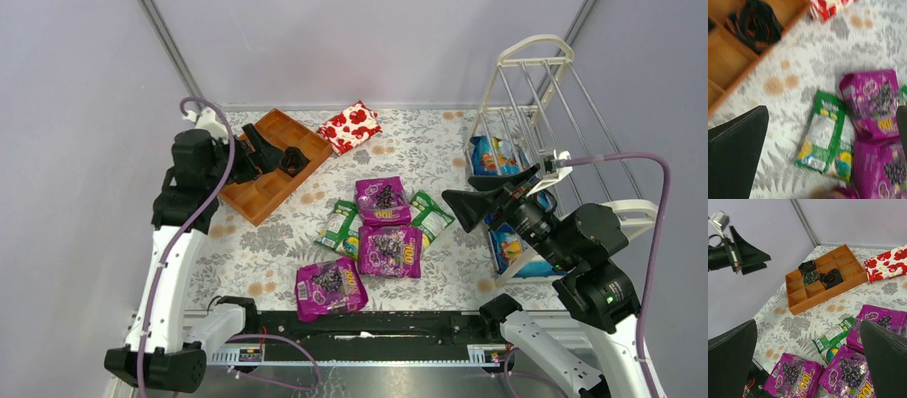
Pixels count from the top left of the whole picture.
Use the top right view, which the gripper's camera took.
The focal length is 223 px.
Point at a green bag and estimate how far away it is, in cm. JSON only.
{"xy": [823, 133], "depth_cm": 44.5}
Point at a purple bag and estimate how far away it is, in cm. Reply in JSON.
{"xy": [873, 100], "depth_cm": 49.4}
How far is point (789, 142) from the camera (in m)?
0.44
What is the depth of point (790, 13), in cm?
49.3
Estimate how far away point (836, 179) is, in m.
0.47
